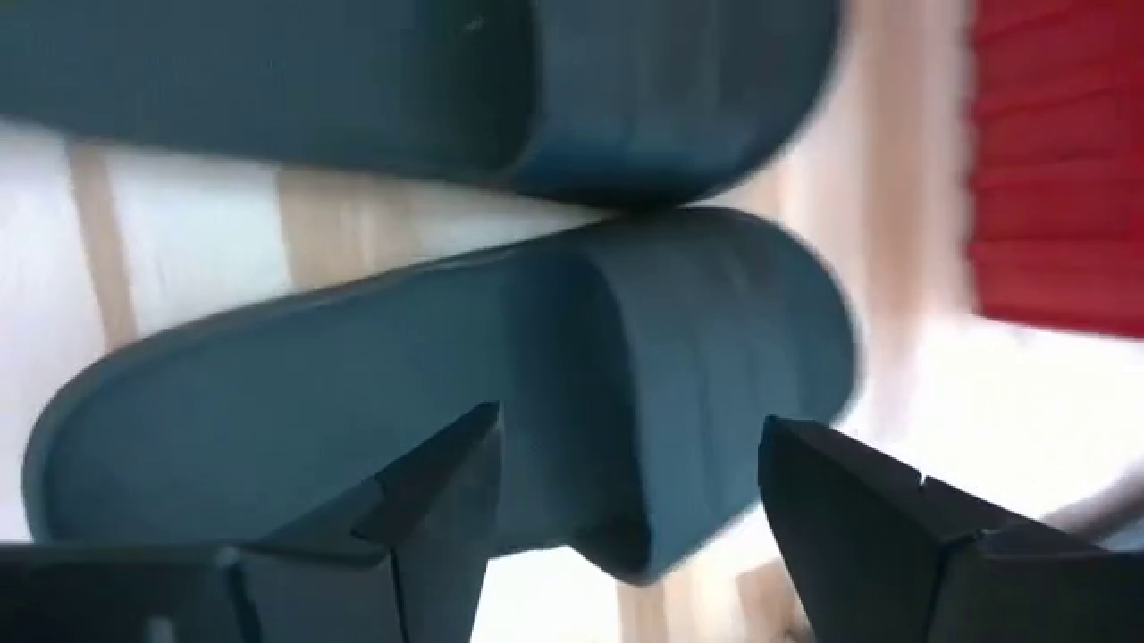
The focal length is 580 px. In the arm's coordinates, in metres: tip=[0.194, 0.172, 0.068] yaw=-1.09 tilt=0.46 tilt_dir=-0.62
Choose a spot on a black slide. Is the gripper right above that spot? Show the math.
Black slide: at (649, 329)
Spot straight below the gripper: (529, 361)
Gap right in the picture: about 0.022 m
Gap up in the picture: about 0.011 m
Picture right, in the arm's axes = (cos(yaw), sin(yaw)) = (cos(-1.09), sin(-1.09)) = (0.462, -0.887)
Picture up, in the arm's axes = (-sin(yaw), cos(yaw)) = (0.887, 0.462)
Move = gap right * picture right + gap up * picture up = 0.022 * (0.462, -0.887) + 0.011 * (0.887, 0.462) = (0.020, -0.014) m
New position = tip + move = (0.194, 0.172) + (0.020, -0.014) = (0.214, 0.158) m
Distance to move = sqrt(0.020^2 + (-0.014)^2) = 0.024 m
Lined up (within 0.02 m)? 0.024 >= 0.02, so no
